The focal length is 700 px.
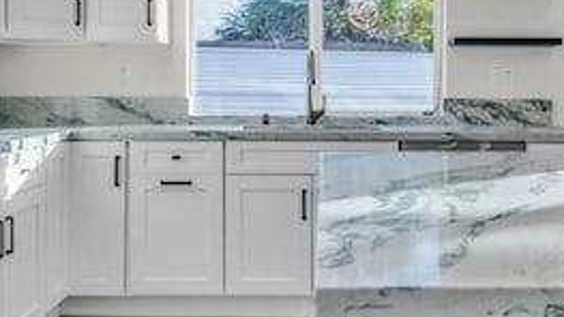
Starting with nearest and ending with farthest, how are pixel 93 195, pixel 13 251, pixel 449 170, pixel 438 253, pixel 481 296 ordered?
pixel 481 296 < pixel 438 253 < pixel 449 170 < pixel 13 251 < pixel 93 195

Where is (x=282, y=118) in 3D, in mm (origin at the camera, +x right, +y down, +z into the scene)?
(5, -228, 3958)

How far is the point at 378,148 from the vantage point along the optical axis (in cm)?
328

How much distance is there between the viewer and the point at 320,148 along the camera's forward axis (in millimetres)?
3321

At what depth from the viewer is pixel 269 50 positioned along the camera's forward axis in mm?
3998

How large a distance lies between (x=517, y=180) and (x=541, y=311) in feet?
2.90

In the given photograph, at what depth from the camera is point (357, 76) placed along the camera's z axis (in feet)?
13.1

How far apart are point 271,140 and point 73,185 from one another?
37.0 inches

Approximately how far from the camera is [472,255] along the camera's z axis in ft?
3.02

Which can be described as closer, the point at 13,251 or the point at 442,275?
the point at 442,275

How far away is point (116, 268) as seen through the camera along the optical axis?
11.2ft

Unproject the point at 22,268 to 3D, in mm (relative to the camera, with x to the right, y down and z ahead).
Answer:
(-1021, 427, 2921)

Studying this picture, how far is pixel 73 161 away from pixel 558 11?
2.69 metres

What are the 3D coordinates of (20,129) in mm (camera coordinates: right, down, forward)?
(-1254, -149, 3480)

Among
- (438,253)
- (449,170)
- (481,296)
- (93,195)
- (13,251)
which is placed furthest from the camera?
(93,195)

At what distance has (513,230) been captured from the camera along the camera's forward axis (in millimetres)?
1076

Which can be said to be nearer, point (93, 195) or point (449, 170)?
point (449, 170)

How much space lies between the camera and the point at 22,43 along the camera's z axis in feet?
12.7

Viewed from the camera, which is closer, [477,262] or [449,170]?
[477,262]

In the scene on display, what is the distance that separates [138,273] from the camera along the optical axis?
3419 mm

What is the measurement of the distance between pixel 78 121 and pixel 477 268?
11.1ft

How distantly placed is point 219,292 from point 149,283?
0.33 m

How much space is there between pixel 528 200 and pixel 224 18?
2895mm
